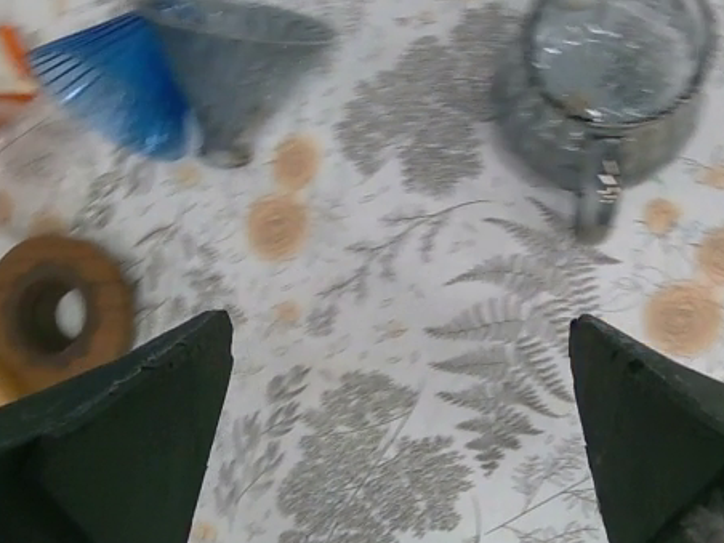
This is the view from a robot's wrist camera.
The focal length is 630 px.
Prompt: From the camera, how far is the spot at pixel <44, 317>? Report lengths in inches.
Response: about 16.0 in

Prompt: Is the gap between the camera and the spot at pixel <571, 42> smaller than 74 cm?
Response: yes

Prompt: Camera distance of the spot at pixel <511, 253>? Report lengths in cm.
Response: about 35.0 cm

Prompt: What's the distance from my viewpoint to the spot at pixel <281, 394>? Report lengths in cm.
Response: about 38.3 cm

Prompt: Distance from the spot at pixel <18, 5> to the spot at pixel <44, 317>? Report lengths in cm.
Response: about 21.3 cm

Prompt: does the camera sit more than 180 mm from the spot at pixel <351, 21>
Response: yes

